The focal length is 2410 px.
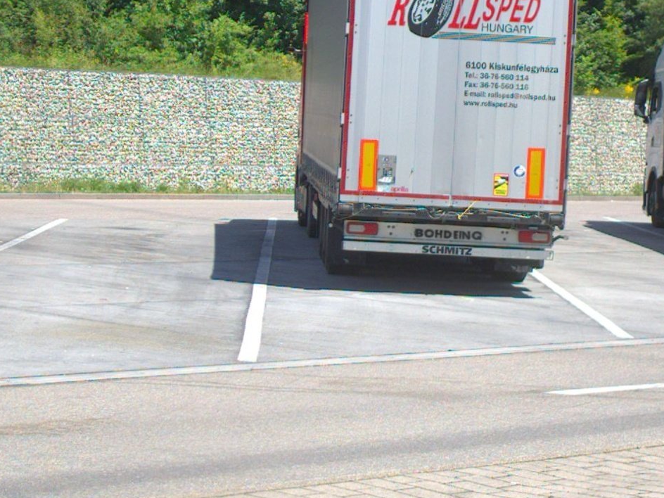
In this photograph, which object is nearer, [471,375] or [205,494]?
[205,494]

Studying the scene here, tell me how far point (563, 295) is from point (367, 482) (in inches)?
662

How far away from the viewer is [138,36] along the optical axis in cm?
5567

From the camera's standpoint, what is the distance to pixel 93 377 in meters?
17.6

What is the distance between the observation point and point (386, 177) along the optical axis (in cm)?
2670

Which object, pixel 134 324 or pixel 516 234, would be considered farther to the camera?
pixel 516 234

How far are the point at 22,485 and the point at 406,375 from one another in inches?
276

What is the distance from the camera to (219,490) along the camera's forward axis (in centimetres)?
1107

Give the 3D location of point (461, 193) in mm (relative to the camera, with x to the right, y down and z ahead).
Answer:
(1447, -611, 26832)

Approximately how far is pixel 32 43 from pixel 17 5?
1435mm

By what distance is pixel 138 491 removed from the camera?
36.1 ft

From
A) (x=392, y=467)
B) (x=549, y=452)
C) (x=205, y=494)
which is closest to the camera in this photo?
(x=205, y=494)

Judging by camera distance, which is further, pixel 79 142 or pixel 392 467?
pixel 79 142

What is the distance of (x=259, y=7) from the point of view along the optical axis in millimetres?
59572

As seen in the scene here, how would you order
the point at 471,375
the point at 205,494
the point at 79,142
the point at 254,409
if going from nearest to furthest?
the point at 205,494 → the point at 254,409 → the point at 471,375 → the point at 79,142

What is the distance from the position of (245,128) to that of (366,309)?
30.8 metres

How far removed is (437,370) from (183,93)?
35.5 meters

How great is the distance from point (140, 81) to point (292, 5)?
25.4ft

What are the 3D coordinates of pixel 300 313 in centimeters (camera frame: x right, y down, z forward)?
(-31, 62, 2353)

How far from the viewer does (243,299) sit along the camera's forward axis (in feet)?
81.7

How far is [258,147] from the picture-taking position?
181 feet

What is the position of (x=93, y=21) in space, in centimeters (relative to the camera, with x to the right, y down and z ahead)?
(-543, -515, 5484)

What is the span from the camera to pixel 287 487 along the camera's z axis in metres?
11.2
